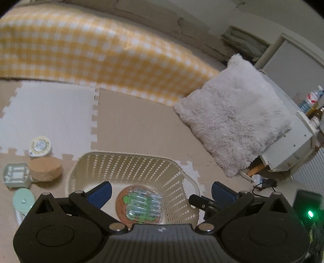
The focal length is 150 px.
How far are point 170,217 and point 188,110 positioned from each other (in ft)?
1.336

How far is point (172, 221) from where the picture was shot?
266mm

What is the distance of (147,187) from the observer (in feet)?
1.052

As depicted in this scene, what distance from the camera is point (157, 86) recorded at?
0.531 metres

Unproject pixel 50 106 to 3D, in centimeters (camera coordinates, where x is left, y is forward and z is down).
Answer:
(30.5, 32.0, -11.1)

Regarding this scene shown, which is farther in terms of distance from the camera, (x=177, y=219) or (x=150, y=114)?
(x=150, y=114)

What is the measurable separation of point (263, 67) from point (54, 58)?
182.6 centimetres

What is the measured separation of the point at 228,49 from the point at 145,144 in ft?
7.110

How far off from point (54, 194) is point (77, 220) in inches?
8.92

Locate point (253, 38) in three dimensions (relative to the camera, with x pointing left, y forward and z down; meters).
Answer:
(-1.124, 1.226, -1.341)

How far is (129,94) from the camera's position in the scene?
528mm

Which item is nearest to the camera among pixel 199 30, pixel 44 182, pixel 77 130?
pixel 44 182

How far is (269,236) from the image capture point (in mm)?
44

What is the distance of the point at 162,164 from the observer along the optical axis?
28.1cm

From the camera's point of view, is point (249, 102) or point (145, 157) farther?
point (249, 102)

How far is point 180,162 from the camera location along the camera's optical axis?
0.436 meters

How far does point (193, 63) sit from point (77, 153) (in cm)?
46.6

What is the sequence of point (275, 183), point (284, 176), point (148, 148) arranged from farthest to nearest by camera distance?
point (284, 176) > point (275, 183) > point (148, 148)

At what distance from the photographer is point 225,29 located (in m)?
1.551

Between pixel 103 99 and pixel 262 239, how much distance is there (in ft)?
1.636

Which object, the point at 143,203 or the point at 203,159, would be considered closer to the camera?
the point at 143,203

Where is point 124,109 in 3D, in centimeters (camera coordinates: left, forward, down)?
(11.7, 46.4, -12.1)

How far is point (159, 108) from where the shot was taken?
0.569 meters
